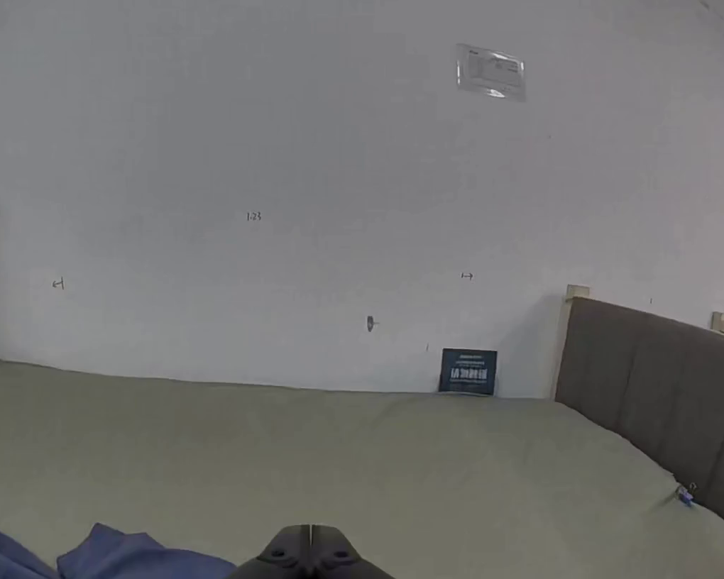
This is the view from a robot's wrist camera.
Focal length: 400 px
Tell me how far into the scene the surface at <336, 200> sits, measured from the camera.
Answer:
43.2 inches
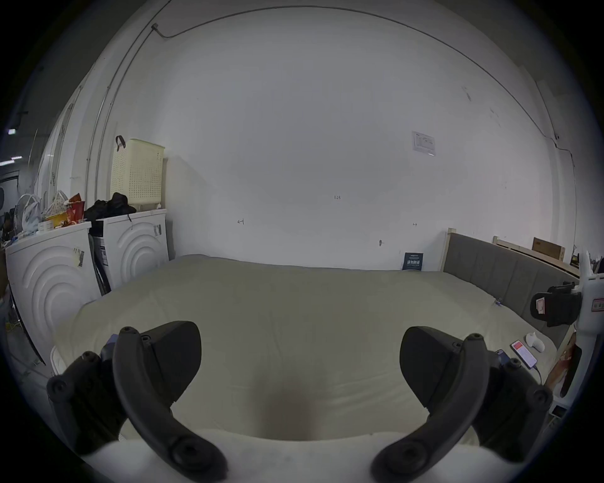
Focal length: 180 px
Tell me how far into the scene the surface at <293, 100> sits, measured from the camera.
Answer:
38.8 inches
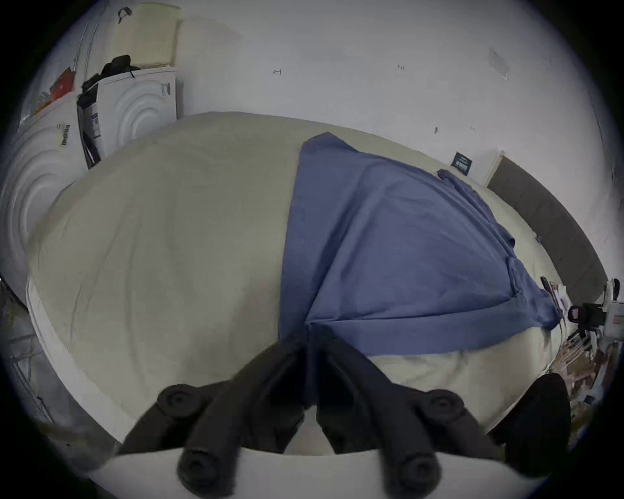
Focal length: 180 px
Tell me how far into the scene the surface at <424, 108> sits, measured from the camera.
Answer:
28.6 inches
